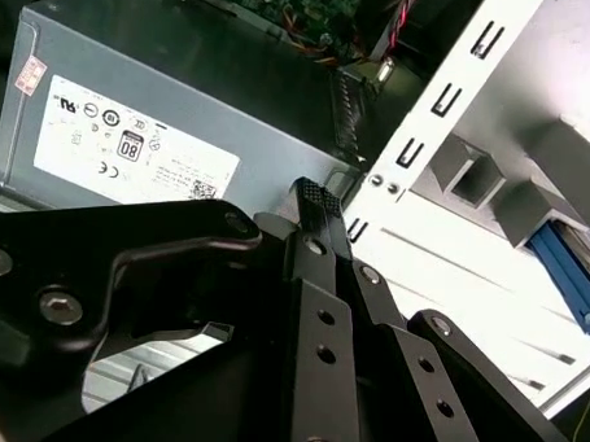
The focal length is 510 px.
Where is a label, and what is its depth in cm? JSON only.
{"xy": [99, 144], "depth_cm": 20.8}
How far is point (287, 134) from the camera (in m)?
0.202
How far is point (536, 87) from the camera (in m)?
0.335
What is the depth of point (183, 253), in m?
0.100
